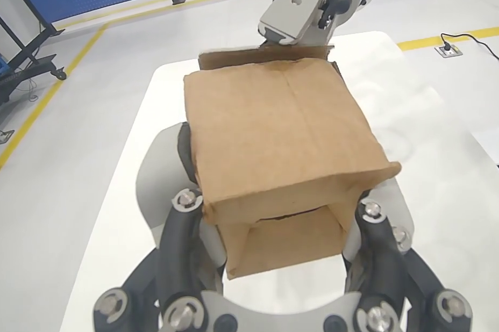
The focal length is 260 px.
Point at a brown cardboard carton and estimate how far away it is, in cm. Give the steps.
Location: (285, 150)
Opposite edges: (195, 170), (372, 134)
Size in pixels = √((372 - 195)² + (170 - 134)²) = 181 px
Real size ≈ 6.8 cm
Distance from the camera = focal length × real size / size in pixels = 260 × 6.8 / 181 = 9.8 cm
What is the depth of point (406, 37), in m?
1.687
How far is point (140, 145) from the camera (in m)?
0.476
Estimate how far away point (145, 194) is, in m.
0.090
